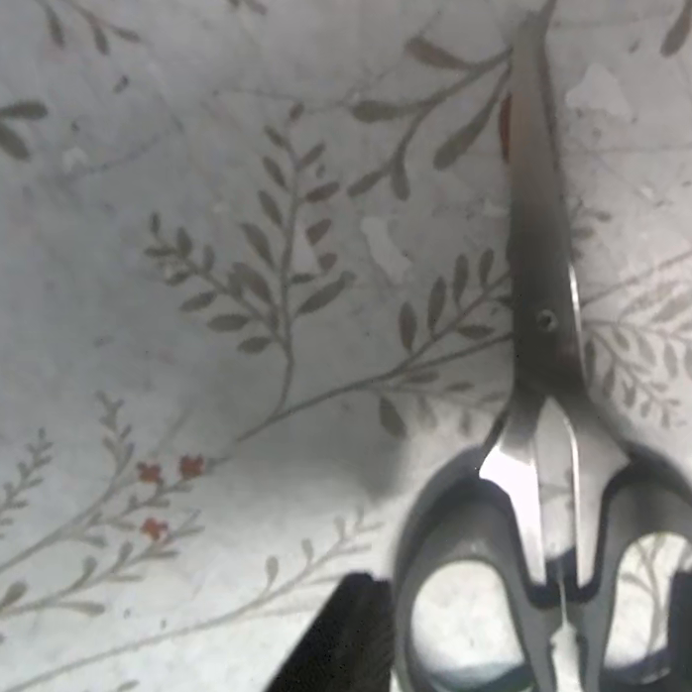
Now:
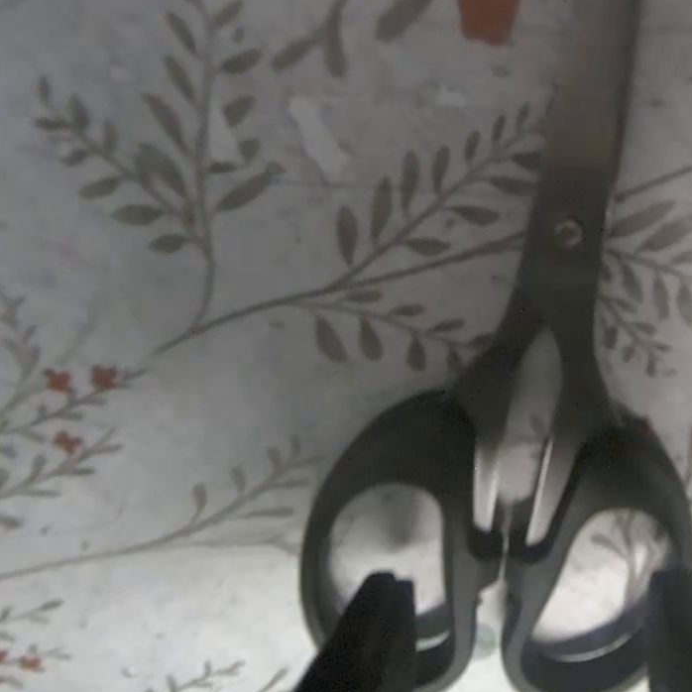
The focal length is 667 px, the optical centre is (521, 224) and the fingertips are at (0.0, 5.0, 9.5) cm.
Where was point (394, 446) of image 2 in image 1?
[445, 507]
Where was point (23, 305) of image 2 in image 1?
[122, 408]
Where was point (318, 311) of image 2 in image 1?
[382, 393]
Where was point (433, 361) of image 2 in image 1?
[480, 429]
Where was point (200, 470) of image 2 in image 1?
[274, 543]
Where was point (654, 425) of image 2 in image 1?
[670, 470]
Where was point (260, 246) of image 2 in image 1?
[333, 341]
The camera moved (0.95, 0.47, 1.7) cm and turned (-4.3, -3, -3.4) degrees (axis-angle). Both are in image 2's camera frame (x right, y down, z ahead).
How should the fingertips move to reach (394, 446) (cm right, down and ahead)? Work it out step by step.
In image 1: (445, 507)
Lens distortion: small
Corrected for the turn = (445, 507) rotated by (4.3, 3, 3.4) degrees = (467, 445)
Parallax in x = 467 - 394 = 73 px
Pixels from centre = 467 - 521 = -54 px
Depth = (focal length × move right - pixels from centre × move ahead) / parallax = (667 × 0.95 - (-54) × 1.7) / 73 = (633.65 - (-91.8)) / 73 = 725.45 / 73 = 9.9 cm
Right of the camera ≈ -1.9 cm
Down from the camera ≈ 3.1 cm
From the fingertips = (right, down, depth) - fingertips = (-1.9, 3.1, 9.9) - (0.0, 5.0, 9.5) = (-1.9, -1.9, 0.4) cm
Between the fingers? maybe
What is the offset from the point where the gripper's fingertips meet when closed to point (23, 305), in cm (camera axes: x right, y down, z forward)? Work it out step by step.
In image 1: (122, 408)
Lens distortion: small
Corrected for the turn = (122, 408) rotated by (4.3, 3, 3.4) degrees = (166, 329)
Parallax in x = 166 - 23 = 143 px
Pixels from centre = 166 - 521 = -355 px
Depth = (focal length × move right - pixels from centre × move ahead) / parallax = (667 × 0.95 - (-355) × 1.7) / 143 = (633.65 - (-603.5)) / 143 = 1237.15 / 143 = 8.7 cm
Right of the camera = (x - centre x) × depth / focal length = (23 - 521) × 8.7 / 667 = -6.5 cm
Down from the camera = (y - centre y) × depth / focal length = (305 - 224) × 8.7 / 667 = 1.1 cm
From the fingertips = (right, down, depth) - fingertips = (-6.5, 1.1, 8.7) - (0.0, 5.0, 9.5) = (-6.5, -3.9, -0.8) cm
Between the fingers? no
